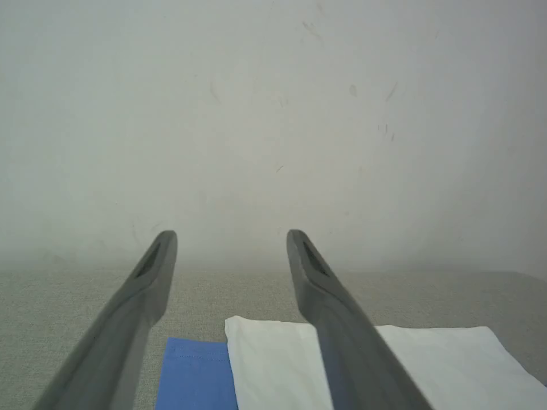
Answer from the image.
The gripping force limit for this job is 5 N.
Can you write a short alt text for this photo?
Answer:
Two grey gripper fingers reach over white and blue fabric on a grey surface, with a pale wall behind.
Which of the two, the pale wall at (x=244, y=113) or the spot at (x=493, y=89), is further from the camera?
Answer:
the spot at (x=493, y=89)
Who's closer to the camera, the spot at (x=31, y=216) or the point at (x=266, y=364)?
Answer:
the point at (x=266, y=364)
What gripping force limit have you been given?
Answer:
My gripping force limit is 5 N.
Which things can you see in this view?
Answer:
Gripper fingers, white cloth, blue cloth, grey surface, pale wall
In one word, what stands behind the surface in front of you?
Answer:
Wall
